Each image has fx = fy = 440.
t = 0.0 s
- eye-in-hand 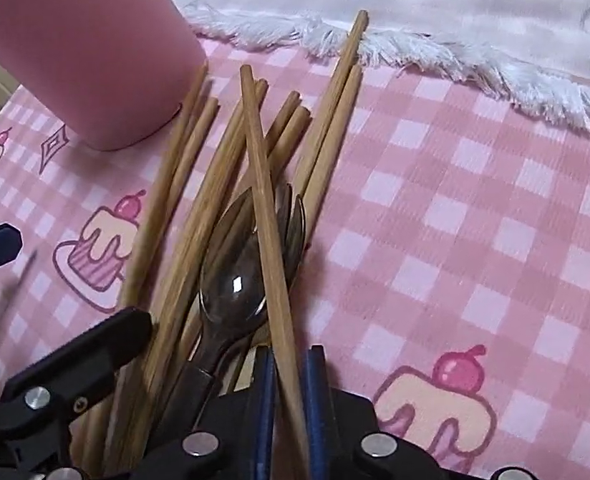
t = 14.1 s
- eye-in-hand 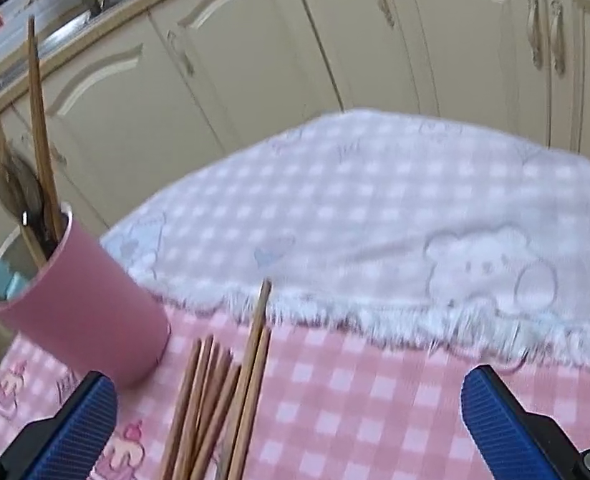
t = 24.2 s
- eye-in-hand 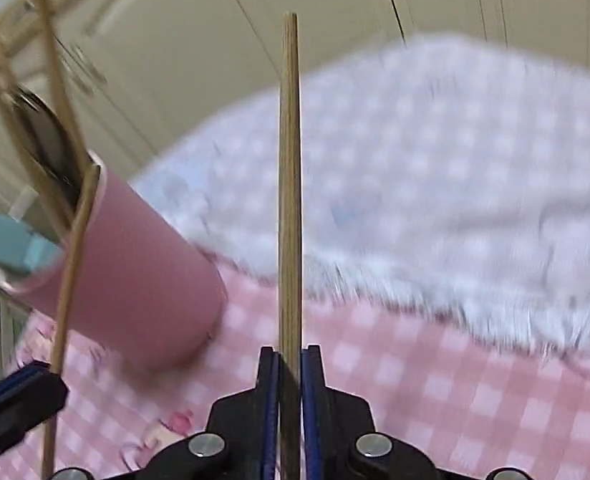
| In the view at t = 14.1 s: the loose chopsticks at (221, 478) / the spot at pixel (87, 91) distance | 109cm |
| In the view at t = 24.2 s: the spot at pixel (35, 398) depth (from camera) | 13cm |
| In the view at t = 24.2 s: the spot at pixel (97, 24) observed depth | 89cm |
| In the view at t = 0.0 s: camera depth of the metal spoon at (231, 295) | 14cm |
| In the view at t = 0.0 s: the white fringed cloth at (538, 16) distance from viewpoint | 16cm |
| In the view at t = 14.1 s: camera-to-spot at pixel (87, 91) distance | 102cm |
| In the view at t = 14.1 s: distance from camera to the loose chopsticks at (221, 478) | 21cm |
